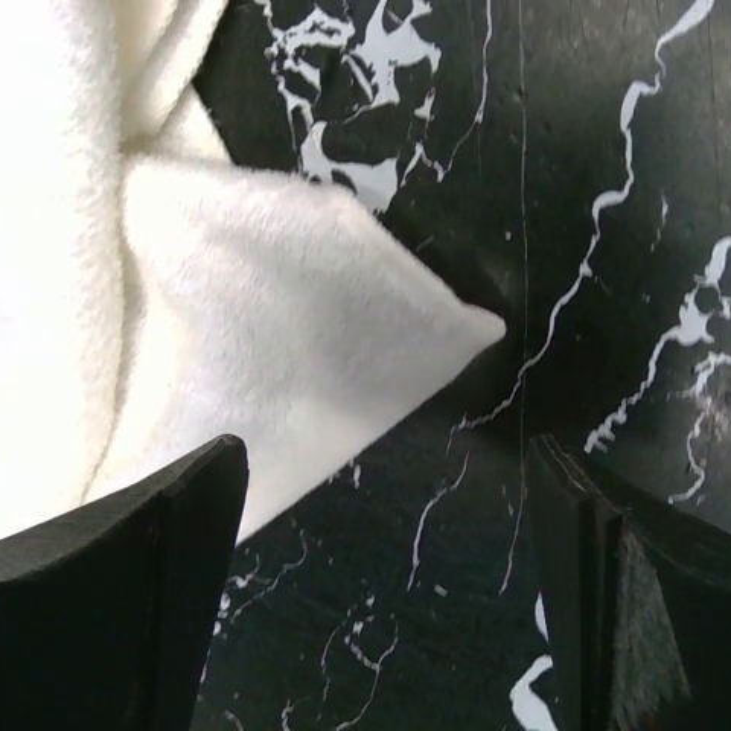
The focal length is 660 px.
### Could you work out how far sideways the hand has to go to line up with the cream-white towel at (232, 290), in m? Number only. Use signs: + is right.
-0.041

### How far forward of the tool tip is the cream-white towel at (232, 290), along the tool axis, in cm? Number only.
4.6

